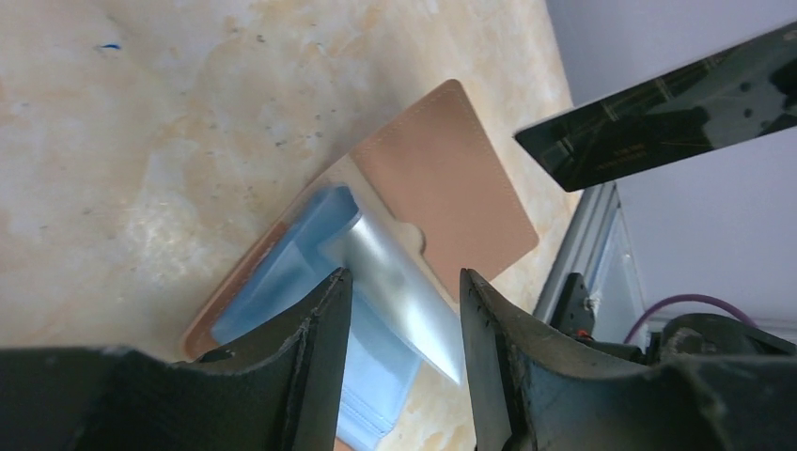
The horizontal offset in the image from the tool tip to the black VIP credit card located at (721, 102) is 7.9 cm to the right.
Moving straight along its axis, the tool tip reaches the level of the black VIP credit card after 0.7 cm.
